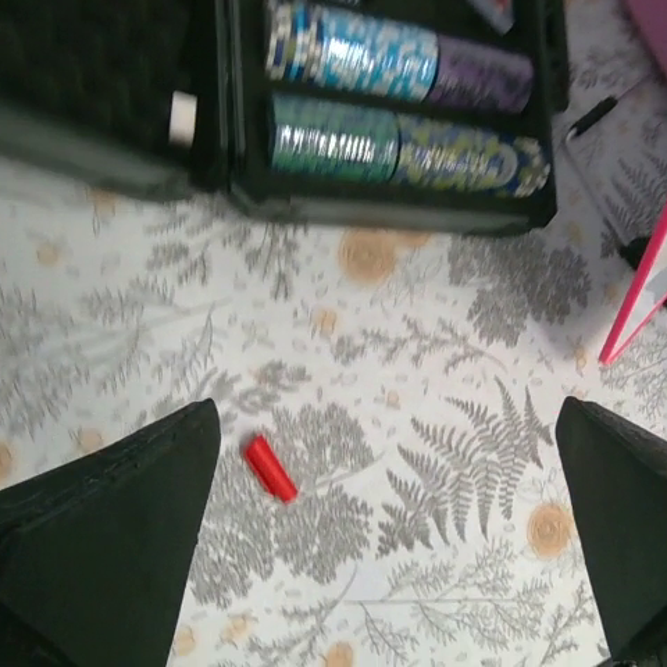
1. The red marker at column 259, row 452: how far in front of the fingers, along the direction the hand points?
About 8.5cm.
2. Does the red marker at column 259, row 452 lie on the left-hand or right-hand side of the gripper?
My answer: left.
